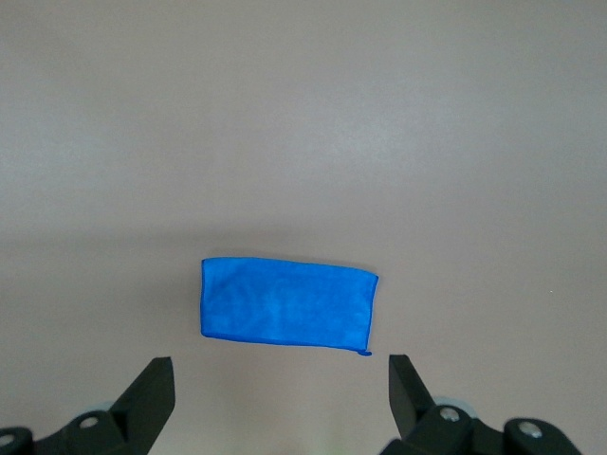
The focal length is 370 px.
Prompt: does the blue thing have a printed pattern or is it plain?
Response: plain, solid blue

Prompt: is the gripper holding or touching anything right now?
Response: no, the gripper isn't holding or touching anything.

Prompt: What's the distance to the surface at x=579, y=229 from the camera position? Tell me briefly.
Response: The surface at x=579, y=229 sits about 0.606 m away.

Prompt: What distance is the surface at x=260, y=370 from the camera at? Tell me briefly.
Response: Looks like 0.657 m.

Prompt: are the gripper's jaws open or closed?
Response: wide open

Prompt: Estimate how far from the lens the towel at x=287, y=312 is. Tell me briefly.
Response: 0.637 m, roughly.

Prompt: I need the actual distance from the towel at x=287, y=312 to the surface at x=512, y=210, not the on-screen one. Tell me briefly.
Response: I'd say 0.414 m.

